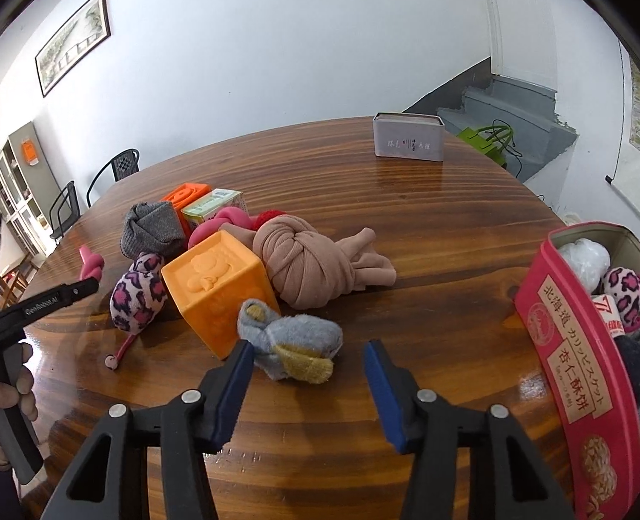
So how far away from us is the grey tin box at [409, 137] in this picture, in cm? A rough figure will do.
That's 34 centimetres.

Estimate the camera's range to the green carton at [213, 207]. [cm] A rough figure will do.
22 centimetres.

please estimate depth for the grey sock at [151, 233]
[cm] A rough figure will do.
It's about 19 centimetres away.

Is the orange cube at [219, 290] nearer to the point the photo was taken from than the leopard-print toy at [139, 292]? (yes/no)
yes

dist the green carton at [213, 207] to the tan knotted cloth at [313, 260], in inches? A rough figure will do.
5 inches

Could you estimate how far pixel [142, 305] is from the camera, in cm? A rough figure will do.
Depth: 16 centimetres.

